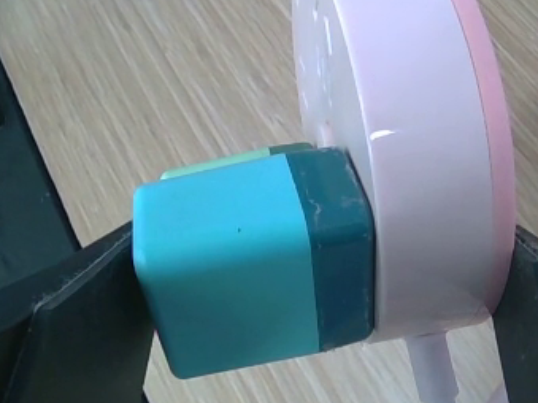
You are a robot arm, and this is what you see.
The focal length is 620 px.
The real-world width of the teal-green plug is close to 42 mm.
